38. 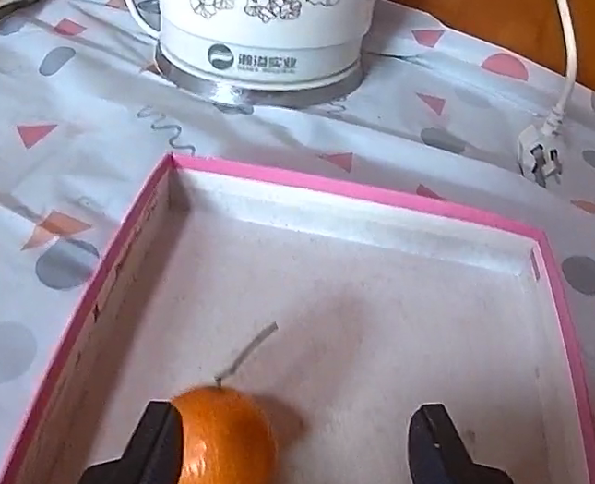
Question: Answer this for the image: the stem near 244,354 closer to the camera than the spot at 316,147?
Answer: Yep.

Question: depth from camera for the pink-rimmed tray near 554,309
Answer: About 227 millimeters.

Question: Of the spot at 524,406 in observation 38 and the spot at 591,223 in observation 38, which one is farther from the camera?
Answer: The spot at 591,223 in observation 38.

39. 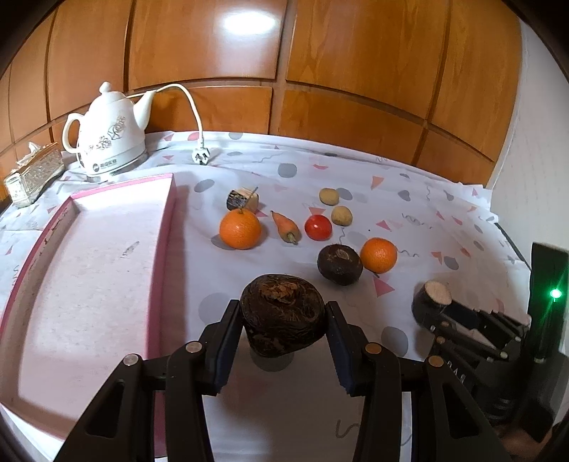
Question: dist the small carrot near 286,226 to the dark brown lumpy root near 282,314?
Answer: About 137 millimeters.

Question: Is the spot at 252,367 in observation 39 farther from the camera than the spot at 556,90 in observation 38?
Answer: Nope.

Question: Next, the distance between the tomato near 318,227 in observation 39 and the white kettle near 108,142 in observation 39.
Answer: About 392 millimeters.

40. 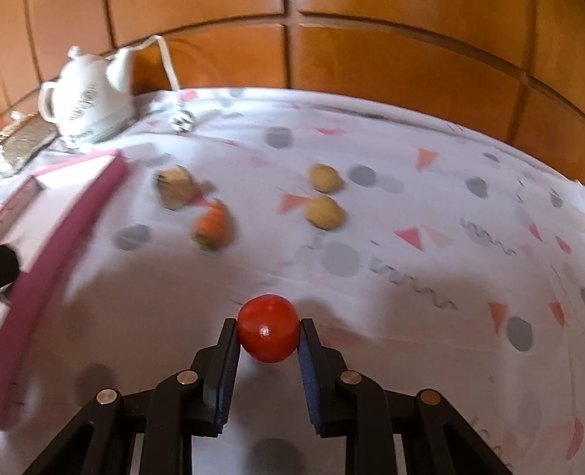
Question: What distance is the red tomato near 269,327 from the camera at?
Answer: About 105 millimeters.

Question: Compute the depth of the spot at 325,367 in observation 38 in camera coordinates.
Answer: About 220 millimeters.

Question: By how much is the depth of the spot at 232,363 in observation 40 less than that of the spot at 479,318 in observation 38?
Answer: 157 millimeters.

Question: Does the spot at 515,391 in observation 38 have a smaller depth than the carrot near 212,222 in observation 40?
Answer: Nope.

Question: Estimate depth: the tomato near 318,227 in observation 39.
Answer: About 234 millimeters.

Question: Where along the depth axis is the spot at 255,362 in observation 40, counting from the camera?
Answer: About 129 millimeters.

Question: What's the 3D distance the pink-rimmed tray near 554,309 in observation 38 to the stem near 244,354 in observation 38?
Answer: About 133 millimeters.

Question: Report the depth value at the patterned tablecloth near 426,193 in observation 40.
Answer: About 249 millimeters.

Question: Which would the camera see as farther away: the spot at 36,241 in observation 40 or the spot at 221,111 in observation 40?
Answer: The spot at 221,111 in observation 40.

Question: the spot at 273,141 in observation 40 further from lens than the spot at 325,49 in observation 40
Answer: Nope.

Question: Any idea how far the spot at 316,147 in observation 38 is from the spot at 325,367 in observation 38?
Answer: About 149 millimeters.

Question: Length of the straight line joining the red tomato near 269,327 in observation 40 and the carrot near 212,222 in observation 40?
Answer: About 101 millimeters.

